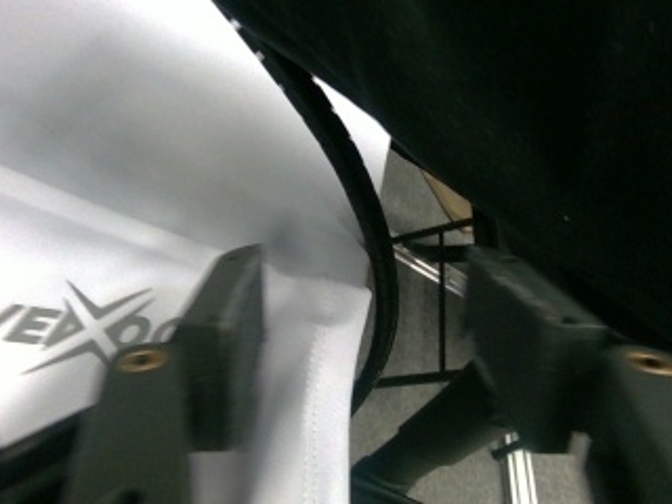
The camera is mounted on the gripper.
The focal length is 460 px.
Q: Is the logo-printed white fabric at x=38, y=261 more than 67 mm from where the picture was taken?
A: Yep.
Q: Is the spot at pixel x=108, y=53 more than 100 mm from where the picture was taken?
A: Yep.
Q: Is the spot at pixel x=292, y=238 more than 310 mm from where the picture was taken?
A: Nope.
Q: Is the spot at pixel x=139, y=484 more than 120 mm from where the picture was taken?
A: Nope.
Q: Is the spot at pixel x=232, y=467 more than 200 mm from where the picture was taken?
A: Nope.
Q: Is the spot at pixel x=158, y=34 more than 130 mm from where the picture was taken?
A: Yep.
